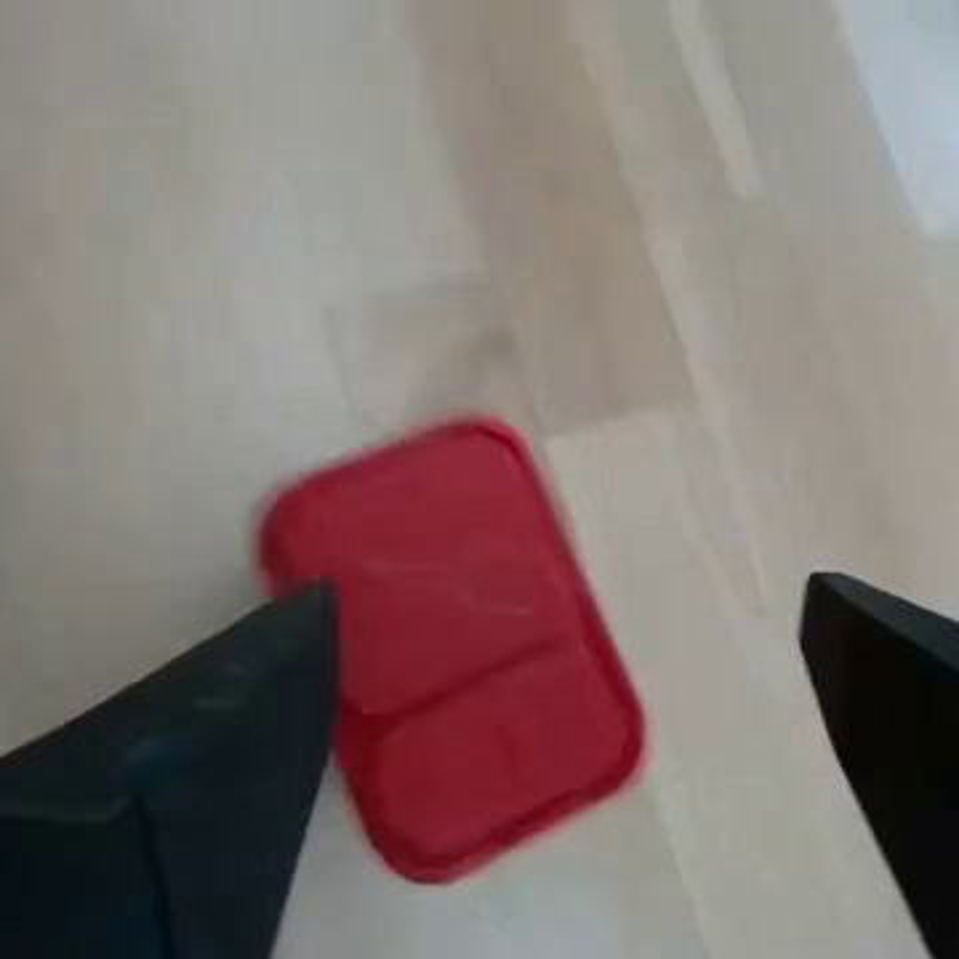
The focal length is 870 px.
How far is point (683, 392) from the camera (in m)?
0.247
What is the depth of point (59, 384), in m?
0.209
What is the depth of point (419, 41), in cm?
24.9
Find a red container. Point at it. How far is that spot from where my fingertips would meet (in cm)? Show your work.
Where the fingertips would meet: pixel (574, 626), depth ≈ 10.9 cm
Red container: pixel (486, 709), depth ≈ 13.4 cm
Forward = object depth - fingertip depth = 13.4 - 10.9 = 2.5 cm
Right of the fingertips ≈ -1.1 cm
Down from the fingertips ≈ 1.7 cm
Distance = sqrt(forward^2 + right^2 + down^2) = sqrt(2.5^2 + (-1.1)^2 + 1.7^2) = 3.2 cm
